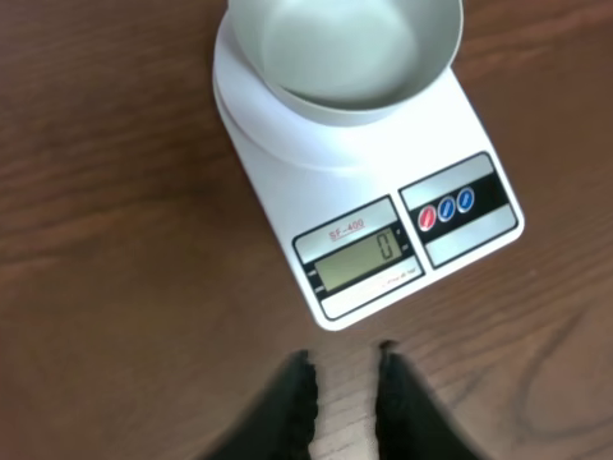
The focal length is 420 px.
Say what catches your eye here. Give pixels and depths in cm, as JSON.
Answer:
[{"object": "grey display", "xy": [359, 256], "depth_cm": 25.1}, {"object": "scale", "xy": [359, 192], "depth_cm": 25.3}]

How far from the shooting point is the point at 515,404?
254 millimetres

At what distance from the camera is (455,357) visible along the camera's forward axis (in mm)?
259

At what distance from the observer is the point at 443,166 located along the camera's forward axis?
259mm

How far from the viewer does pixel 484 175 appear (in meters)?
0.260

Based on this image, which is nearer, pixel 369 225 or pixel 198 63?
pixel 369 225

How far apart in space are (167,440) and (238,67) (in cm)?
22.0

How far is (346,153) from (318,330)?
11.0cm

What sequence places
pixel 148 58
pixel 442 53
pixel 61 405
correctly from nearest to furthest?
pixel 442 53 → pixel 61 405 → pixel 148 58

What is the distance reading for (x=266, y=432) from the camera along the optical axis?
0.065m

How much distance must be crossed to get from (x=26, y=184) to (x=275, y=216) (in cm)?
15.7

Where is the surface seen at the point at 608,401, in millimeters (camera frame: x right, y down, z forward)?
(202, 115, 255)

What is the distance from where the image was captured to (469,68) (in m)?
0.295

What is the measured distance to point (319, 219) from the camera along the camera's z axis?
9.86 inches

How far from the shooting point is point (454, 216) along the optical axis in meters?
0.257

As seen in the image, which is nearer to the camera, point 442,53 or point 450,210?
point 442,53

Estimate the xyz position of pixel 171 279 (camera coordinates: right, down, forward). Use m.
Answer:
(-0.082, 0.030, 0.265)

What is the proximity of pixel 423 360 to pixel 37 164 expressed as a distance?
273mm
